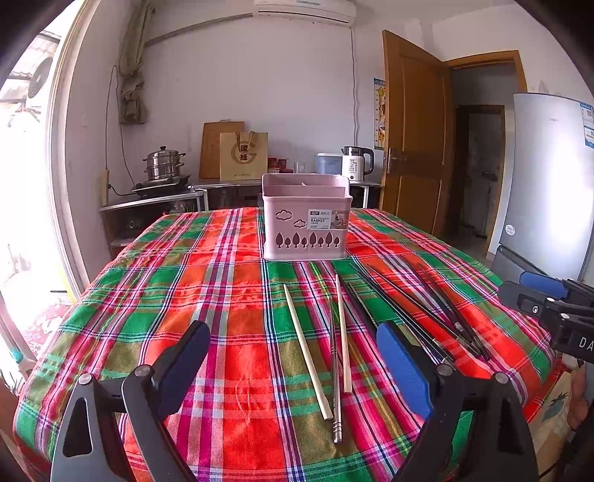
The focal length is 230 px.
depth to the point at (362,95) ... 1.48 m
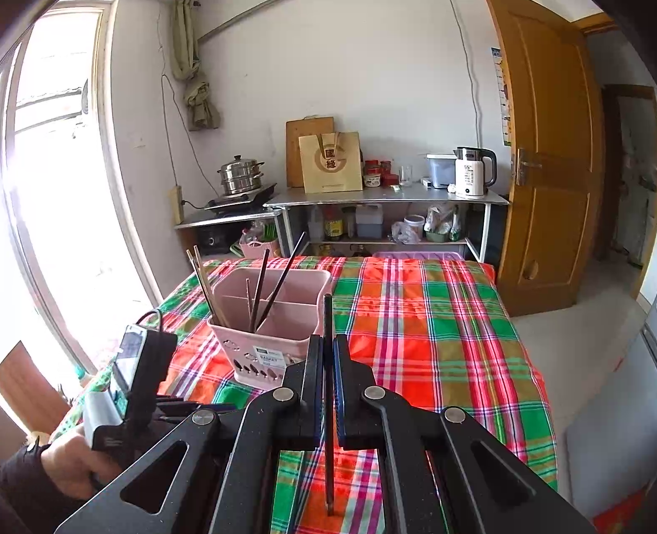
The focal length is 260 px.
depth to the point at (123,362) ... 0.15 m
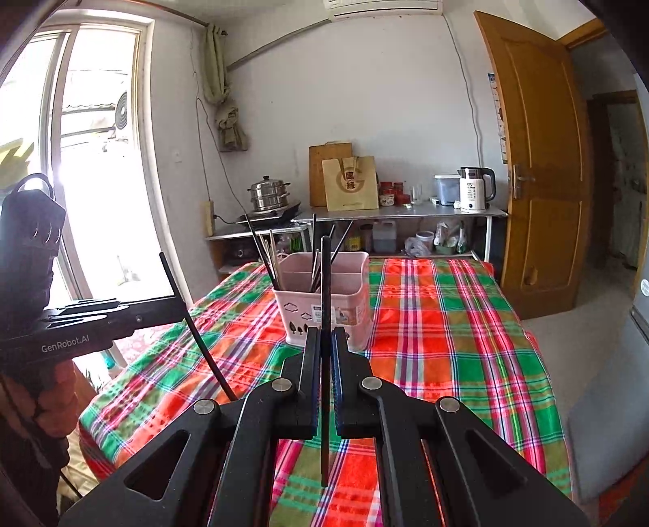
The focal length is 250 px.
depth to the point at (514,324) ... 0.35 m
